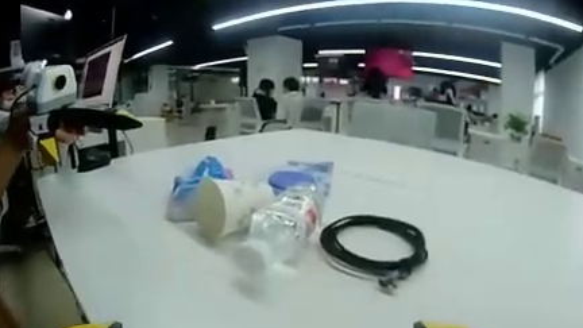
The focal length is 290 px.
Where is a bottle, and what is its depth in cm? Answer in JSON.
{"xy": [282, 227], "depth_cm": 28.0}
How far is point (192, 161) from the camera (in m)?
0.720
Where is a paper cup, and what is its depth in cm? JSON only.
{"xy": [226, 204], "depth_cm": 30.8}
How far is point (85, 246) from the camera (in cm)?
31.0
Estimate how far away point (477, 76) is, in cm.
398.3
